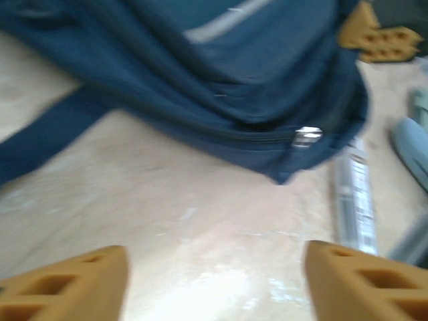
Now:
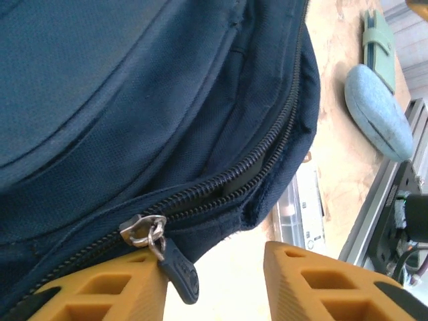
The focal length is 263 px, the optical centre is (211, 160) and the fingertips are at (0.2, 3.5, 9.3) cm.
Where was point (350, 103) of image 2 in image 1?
[398, 144]
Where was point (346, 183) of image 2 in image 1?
[395, 203]
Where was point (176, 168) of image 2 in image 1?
[294, 115]
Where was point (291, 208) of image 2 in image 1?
[347, 189]
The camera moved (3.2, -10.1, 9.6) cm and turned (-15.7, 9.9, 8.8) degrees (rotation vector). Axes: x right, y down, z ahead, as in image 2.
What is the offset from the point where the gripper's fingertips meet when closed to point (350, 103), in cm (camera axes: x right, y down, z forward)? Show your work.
Match in image 1: (398, 144)
Lens distortion: small
Corrected for the turn = (398, 144) rotated by (15.7, -9.9, -8.8) degrees = (337, 49)
Parallax in y = 49 − 103 = -54 px
Pixels from centre = 49 − 160 = -111 px
Depth = (focal length × move down − pixels from centre × move ahead) / parallax = (263 × (-10.1) − (-111) × 9.6) / (-54) = (-2656.3 − (-1065.6)) / (-54) = -1590.7 / (-54) = 29.5 cm
Right of the camera ≈ 15.8 cm
Down from the camera ≈ -6.4 cm
Offset = (right, down, depth) − fingertips = (15.8, -6.4, 29.5) − (0.2, 3.5, 9.3) = (15.6, -9.9, 20.2) cm
Would closing now pinch that exact spot? no
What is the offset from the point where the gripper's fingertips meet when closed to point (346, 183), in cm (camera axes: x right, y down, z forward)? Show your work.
Match in image 1: (395, 203)
Lens distortion: small
Corrected for the turn = (395, 203) rotated by (15.7, -9.9, -8.8) degrees = (334, 107)
Parallax in y = 107 − 183 = -76 px
Pixels from centre = 107 − 160 = -53 px
Depth = (focal length × move down − pixels from centre × move ahead) / parallax = (263 × (-10.1) − (-53) × 9.6) / (-76) = (-2656.3 − (-508.8)) / (-76) = -2147.5 / (-76) = 28.3 cm
Right of the camera ≈ 14.7 cm
Down from the camera ≈ 2.5 cm
Offset = (right, down, depth) − fingertips = (14.7, 2.5, 28.3) − (0.2, 3.5, 9.3) = (14.5, -1.0, 19.0) cm
Would closing now pinch that exact spot? no
